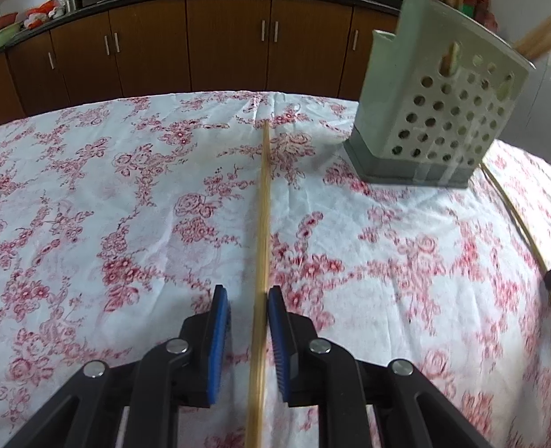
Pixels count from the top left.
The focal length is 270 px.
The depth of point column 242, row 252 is 14.6 cm.
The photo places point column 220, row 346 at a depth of 8.5 cm.
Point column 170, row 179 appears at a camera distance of 17.8 cm.
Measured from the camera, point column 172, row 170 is 18.4 cm away.
